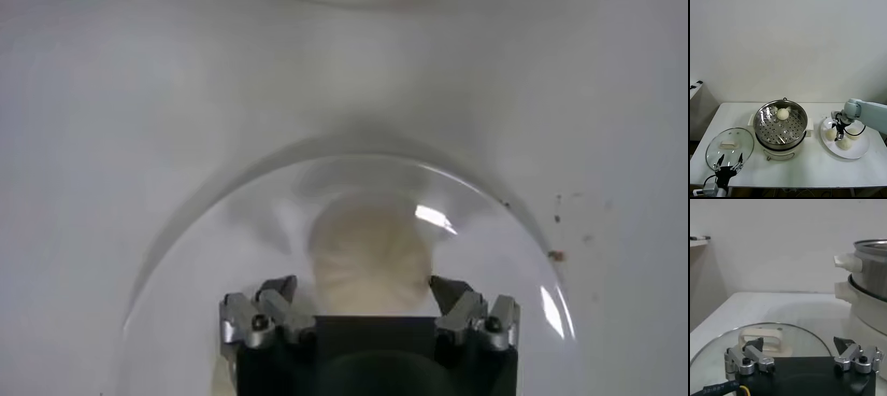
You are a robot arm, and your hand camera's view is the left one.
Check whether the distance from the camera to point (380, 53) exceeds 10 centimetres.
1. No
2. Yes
2
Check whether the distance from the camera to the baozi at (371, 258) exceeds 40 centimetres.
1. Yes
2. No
2
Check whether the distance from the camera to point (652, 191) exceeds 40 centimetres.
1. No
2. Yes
1
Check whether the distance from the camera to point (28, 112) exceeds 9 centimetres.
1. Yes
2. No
1
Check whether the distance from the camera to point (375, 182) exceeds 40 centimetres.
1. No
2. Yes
1
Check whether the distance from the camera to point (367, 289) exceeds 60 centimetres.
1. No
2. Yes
1
